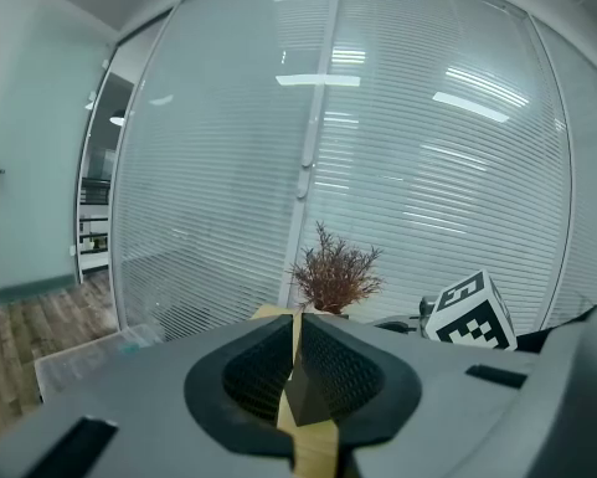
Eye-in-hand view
Operator: Given the spot at pixel (296, 230) and the spot at pixel (133, 148), return the one closer to the camera.
Robot: the spot at pixel (296, 230)
Operator: Compared with the spot at pixel (432, 243), is the spot at pixel (262, 135) farther from the camera? Yes or no?
Robot: yes
Operator: How far is the spot at pixel (432, 243) located from the spot at pixel (296, 230) in millimeters?
Robot: 415mm
Operator: Depth estimate for the spot at pixel (359, 176), please. (in millimeters)
Robot: 511mm
Operator: Give me the depth of the spot at pixel (226, 293). (in millimeters)
Robot: 693mm
